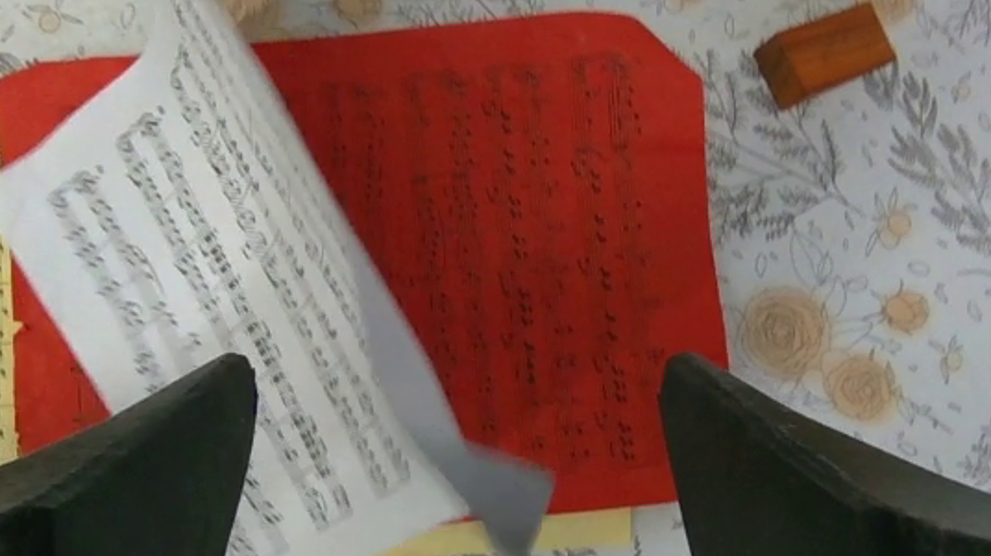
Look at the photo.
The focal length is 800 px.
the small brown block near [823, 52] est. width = 2.9 centimetres
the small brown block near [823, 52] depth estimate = 33.5 centimetres
